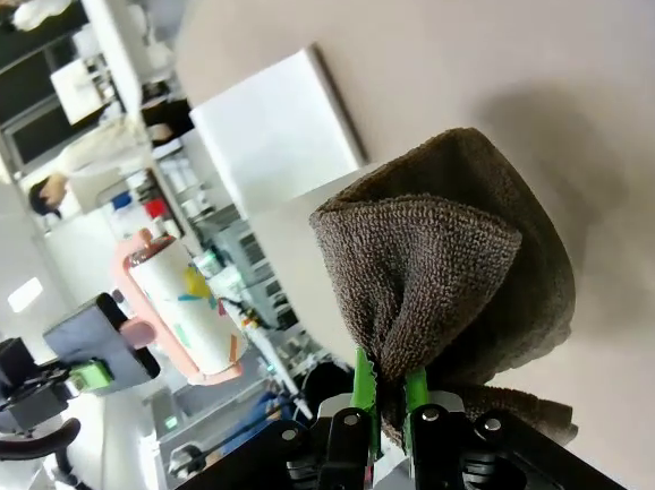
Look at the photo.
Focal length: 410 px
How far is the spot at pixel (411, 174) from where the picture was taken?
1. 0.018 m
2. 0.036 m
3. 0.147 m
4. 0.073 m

3

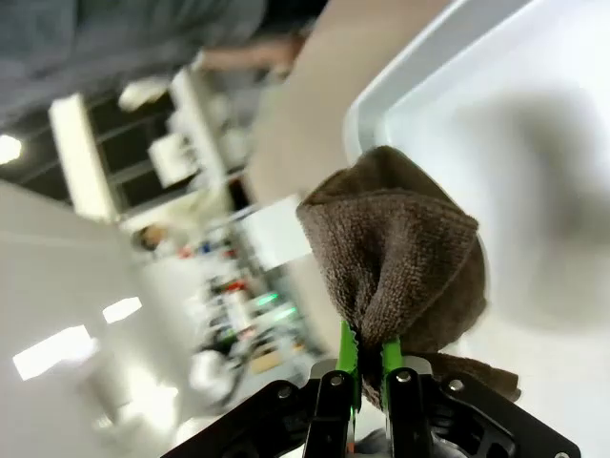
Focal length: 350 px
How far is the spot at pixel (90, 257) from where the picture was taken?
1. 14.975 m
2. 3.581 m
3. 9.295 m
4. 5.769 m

2

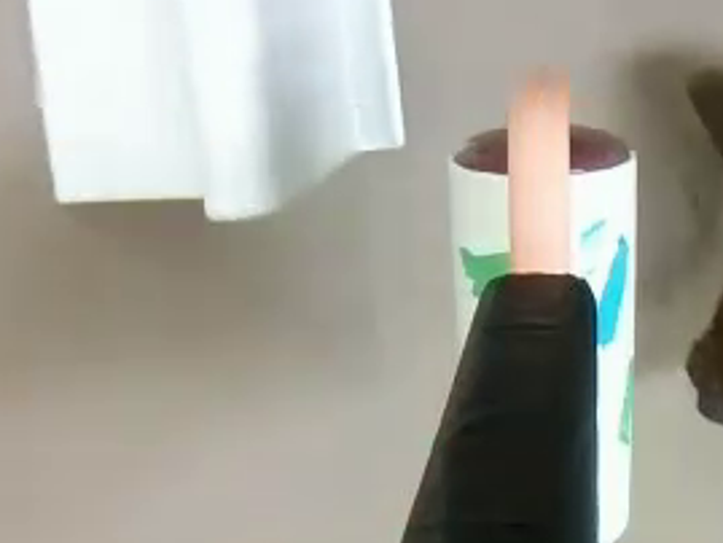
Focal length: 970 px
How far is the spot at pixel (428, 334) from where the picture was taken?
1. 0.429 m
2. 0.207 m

1

